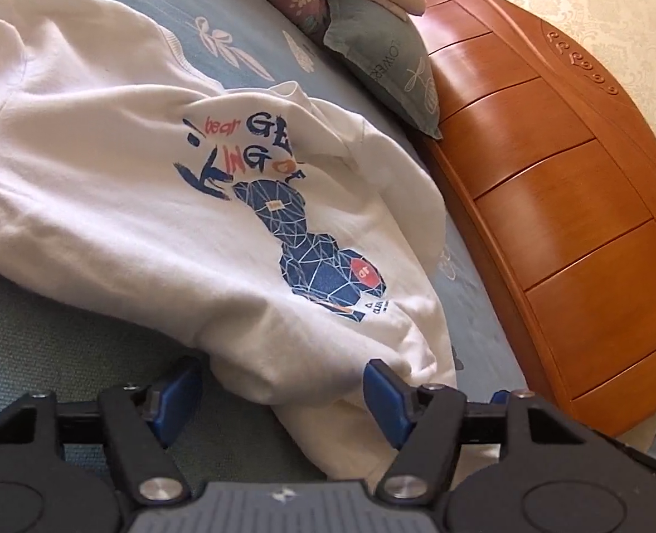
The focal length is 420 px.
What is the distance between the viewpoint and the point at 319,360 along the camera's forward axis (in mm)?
145

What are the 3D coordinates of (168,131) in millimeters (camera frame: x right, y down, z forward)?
(-84, -73, 203)

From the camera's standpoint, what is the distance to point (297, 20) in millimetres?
813

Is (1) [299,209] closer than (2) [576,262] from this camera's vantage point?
Yes

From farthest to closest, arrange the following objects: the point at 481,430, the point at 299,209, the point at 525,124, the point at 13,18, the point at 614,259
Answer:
the point at 525,124 > the point at 614,259 > the point at 299,209 > the point at 13,18 > the point at 481,430

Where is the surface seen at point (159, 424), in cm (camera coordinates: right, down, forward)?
(-3.7, 3.6, 8.3)

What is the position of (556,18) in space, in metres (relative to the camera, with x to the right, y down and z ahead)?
(0.838, -0.868, 1.116)

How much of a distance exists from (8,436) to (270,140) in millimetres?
250

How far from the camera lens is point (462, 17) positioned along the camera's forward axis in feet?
3.948

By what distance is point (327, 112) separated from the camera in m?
0.356

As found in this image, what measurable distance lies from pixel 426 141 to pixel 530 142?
285 millimetres

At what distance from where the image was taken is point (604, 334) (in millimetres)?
726

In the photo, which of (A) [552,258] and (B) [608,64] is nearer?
(A) [552,258]

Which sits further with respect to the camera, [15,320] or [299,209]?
[299,209]

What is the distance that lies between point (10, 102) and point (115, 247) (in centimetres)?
8.6

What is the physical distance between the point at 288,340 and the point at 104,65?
0.602 ft

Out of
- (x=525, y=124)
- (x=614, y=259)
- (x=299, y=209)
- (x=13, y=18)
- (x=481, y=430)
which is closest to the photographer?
(x=481, y=430)

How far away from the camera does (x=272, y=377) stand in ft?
0.446

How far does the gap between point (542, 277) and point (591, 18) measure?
1.009m

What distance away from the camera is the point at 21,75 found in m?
0.138

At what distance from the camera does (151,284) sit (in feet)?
0.405

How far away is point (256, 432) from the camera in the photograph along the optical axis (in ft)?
0.543
